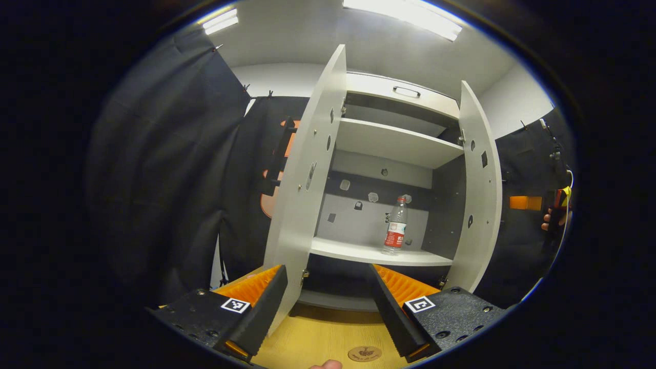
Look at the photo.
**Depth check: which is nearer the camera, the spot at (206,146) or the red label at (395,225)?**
the red label at (395,225)

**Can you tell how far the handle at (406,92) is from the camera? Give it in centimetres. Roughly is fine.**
about 48cm

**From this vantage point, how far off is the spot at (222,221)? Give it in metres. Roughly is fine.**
about 0.82m

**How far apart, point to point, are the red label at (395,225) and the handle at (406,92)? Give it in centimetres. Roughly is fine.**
about 56cm

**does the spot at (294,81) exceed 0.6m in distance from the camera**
yes

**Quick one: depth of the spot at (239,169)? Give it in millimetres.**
about 921mm

